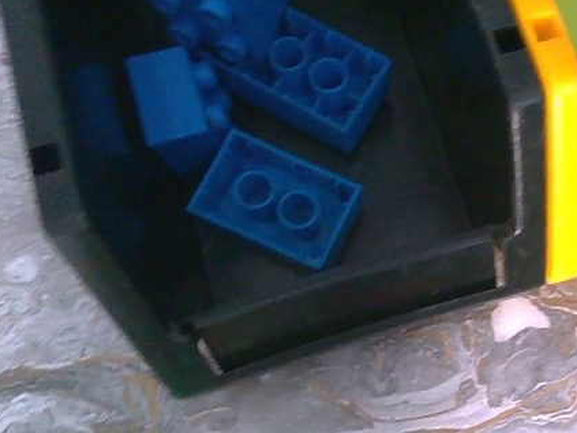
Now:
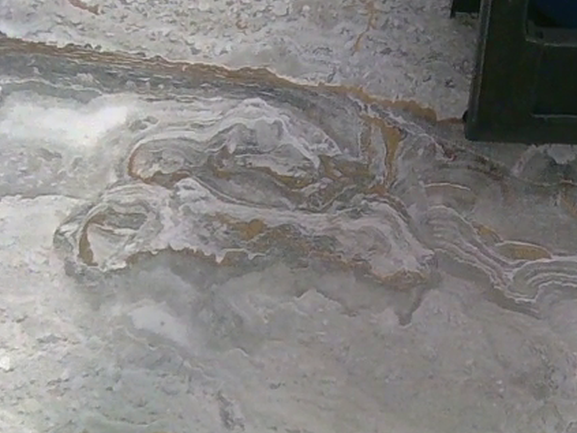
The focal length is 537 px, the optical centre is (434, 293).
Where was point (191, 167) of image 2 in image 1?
out of view
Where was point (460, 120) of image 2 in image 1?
hidden
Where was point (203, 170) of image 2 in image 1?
out of view
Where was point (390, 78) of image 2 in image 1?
hidden
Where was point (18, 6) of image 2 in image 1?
out of view
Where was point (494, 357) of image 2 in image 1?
out of view
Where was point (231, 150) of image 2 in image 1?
out of view
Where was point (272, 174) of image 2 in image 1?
out of view
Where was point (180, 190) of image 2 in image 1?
out of view
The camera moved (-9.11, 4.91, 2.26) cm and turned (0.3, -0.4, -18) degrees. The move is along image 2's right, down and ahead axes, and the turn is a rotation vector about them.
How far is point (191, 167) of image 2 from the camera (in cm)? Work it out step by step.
Same point in image 1: out of view, so can't triangulate
Depth by eye ≈ 15.6 cm
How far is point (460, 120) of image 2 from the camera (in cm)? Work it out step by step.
Same point in image 1: hidden, so can't triangulate
Depth by eye ≈ 16.8 cm
